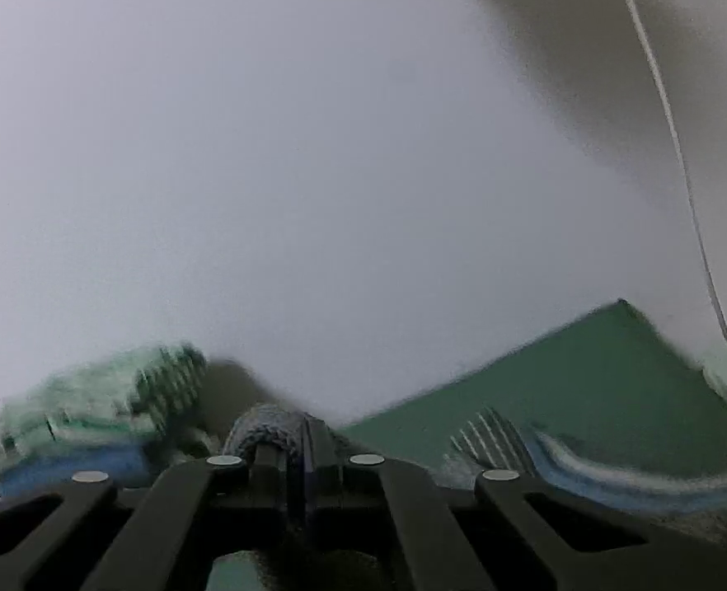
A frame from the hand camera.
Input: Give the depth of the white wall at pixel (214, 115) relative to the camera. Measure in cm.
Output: 63.9 cm
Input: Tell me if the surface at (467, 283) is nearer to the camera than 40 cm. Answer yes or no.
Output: No
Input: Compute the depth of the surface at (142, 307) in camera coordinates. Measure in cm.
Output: 70.4 cm
